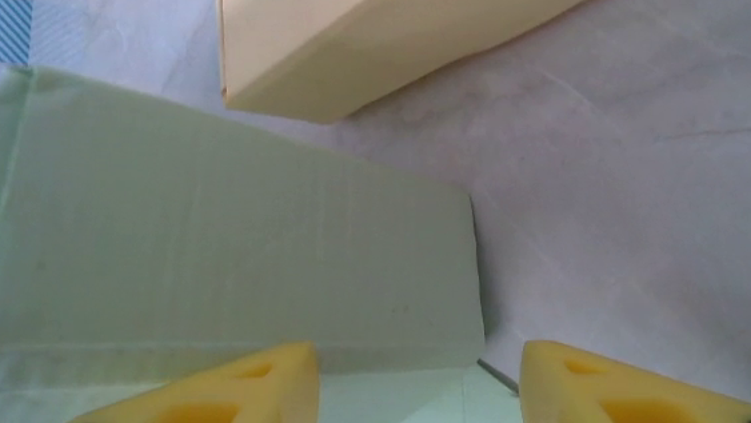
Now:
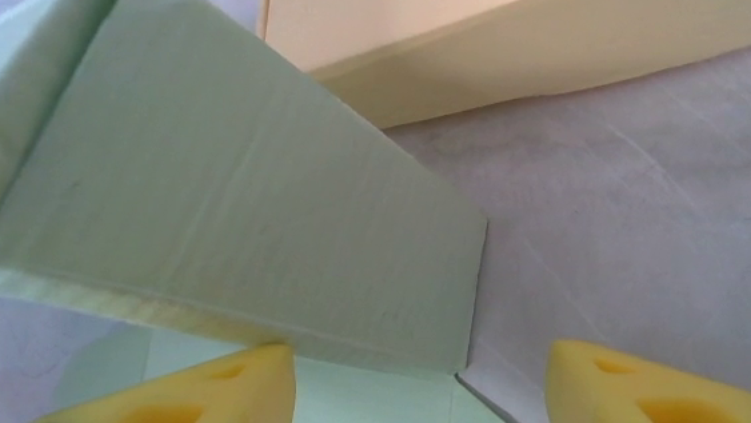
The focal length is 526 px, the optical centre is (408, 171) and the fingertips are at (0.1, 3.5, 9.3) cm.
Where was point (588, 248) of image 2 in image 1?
[537, 191]
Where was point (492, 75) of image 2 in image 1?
[419, 44]
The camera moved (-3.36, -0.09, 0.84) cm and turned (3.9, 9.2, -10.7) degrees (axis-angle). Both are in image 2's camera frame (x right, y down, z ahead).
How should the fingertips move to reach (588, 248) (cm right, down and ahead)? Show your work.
Same point in image 1: (537, 191)
Lens distortion: small
Corrected for the turn = (537, 191) rotated by (-3.9, -9.2, 10.7) degrees = (442, 241)
Disparity in x = 442 - 588 = -146 px
Pixels from centre = 442 - 408 = 34 px
Depth = (focal length * move right - pixels from centre * move ahead) / disparity = (526 * (-3.36) - 34 * 0.84) / (-146) = (-1767.36 - 28.56) / (-146) = -1795.92 / (-146) = 12.3 cm
Right of the camera = (x - centre x) * depth / focal length = (588 - 408) * 12.3 / 526 = 4.2 cm
Down from the camera = (y - centre y) * depth / focal length = (248 - 171) * 12.3 / 526 = 1.8 cm
From the fingertips = (right, down, depth) - fingertips = (4.2, 1.8, 12.3) - (0.1, 3.5, 9.3) = (4.1, -1.7, 3.0) cm
Is that point where the fingertips would close? no
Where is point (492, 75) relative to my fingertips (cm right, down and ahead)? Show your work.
Same point in image 1: (419, 44)
Lens distortion: small
Corrected for the turn = (419, 44) rotated by (-3.9, -9.2, 10.7) degrees = (355, 77)
Disparity in x = 355 - 492 = -137 px
Pixels from centre = 355 - 408 = -53 px
Depth = (focal length * move right - pixels from centre * move ahead) / disparity = (526 * (-3.36) - (-53) * 0.84) / (-137) = (-1767.36 - (-44.52)) / (-137) = -1722.84 / (-137) = 12.6 cm
Right of the camera = (x - centre x) * depth / focal length = (492 - 408) * 12.6 / 526 = 2.0 cm
Down from the camera = (y - centre y) * depth / focal length = (75 - 171) * 12.6 / 526 = -2.3 cm
From the fingertips = (right, down, depth) - fingertips = (2.0, -2.3, 12.6) - (0.1, 3.5, 9.3) = (1.9, -5.8, 3.3) cm
Is that point where the fingertips would close? no
